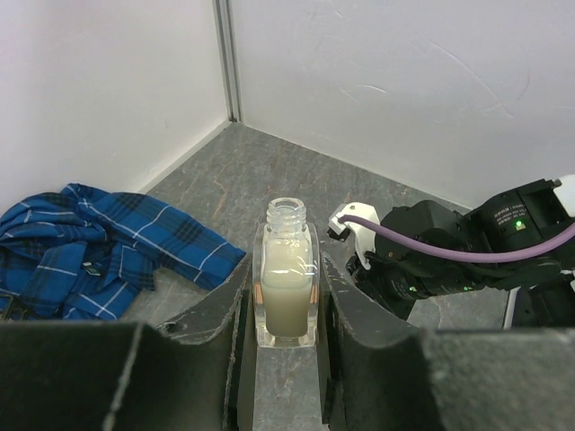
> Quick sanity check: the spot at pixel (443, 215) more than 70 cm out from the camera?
nope
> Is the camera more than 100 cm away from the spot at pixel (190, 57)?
nope
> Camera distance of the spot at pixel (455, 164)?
73.4 cm
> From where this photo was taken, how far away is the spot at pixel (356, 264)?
43.6 cm
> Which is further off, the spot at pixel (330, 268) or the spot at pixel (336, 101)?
the spot at pixel (336, 101)
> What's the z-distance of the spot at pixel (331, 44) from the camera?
70.3 cm
